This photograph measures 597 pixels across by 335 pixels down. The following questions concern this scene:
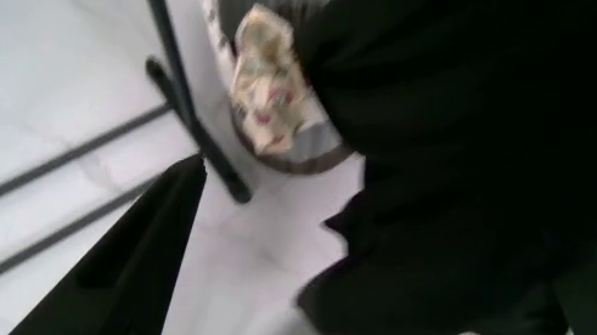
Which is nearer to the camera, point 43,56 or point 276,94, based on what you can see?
point 276,94

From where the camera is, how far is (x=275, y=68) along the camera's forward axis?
0.39m

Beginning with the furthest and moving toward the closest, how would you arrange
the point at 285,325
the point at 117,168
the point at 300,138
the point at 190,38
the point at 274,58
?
the point at 190,38 > the point at 117,168 > the point at 285,325 > the point at 300,138 > the point at 274,58

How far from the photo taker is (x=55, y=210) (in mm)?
792

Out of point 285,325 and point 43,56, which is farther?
point 43,56

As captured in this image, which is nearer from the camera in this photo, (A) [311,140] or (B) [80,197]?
(A) [311,140]

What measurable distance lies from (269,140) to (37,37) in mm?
823

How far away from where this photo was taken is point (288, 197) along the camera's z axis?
0.85 m

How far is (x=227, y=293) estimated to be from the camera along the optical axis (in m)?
0.76

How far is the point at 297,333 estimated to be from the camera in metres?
0.74

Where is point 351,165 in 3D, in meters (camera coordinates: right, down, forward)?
(0.123, -0.004, 0.898)

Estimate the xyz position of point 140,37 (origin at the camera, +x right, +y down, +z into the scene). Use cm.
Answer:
(-38.5, -32.0, 100.1)

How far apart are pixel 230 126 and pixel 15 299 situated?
51.1 cm

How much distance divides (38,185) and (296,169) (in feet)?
1.67

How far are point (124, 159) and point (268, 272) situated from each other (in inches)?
15.12

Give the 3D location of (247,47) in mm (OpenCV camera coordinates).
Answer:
(-47, -111, 375)

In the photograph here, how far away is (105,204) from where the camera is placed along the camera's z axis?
805 millimetres

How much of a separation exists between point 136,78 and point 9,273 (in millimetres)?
474

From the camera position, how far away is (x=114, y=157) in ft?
2.80

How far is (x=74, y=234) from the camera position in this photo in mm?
774

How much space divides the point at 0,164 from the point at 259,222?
0.53m

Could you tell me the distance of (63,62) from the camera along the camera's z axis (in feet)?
3.10

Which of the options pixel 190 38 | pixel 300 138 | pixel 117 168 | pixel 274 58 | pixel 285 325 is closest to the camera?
pixel 274 58
